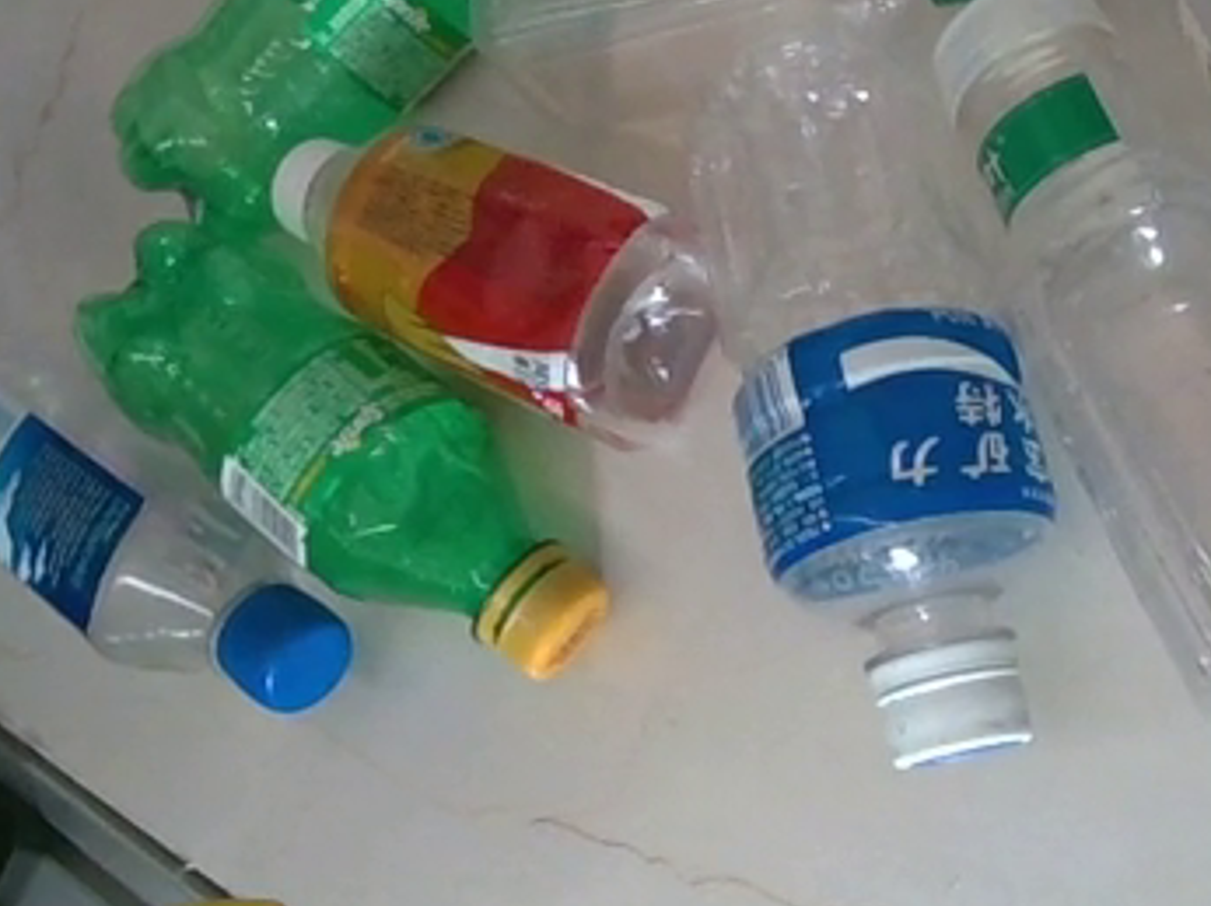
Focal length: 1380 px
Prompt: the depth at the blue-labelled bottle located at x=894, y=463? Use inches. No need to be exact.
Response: 11 inches

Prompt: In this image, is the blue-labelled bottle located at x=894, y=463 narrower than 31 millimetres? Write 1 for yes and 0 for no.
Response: 0

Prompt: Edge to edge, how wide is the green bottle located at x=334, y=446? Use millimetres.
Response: 56 millimetres

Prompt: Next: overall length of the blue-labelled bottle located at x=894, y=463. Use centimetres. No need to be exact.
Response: 16 centimetres

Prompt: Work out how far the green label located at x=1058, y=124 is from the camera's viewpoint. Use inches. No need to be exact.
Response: 11 inches

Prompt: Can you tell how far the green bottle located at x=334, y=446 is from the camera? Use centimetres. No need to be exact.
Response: 34 centimetres

